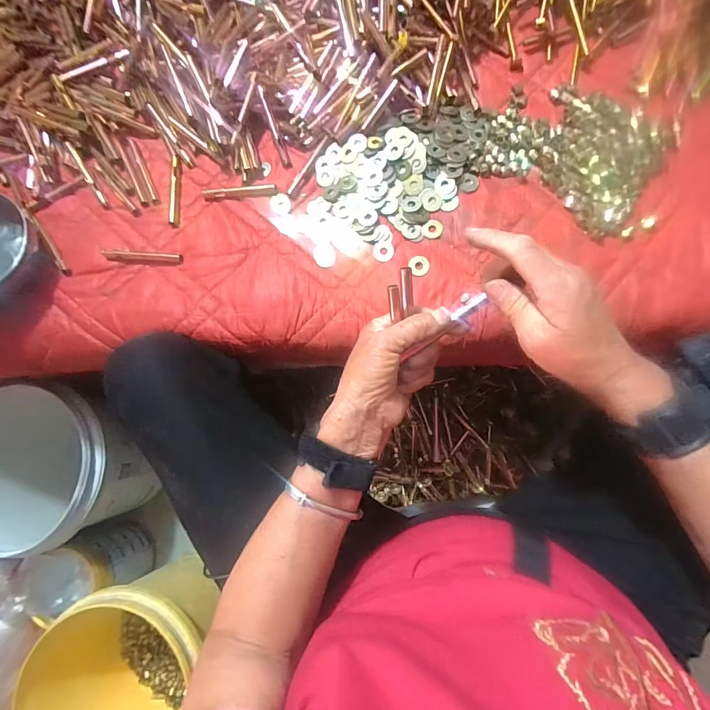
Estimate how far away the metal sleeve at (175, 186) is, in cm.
44.9
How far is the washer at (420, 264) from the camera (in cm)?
41.2
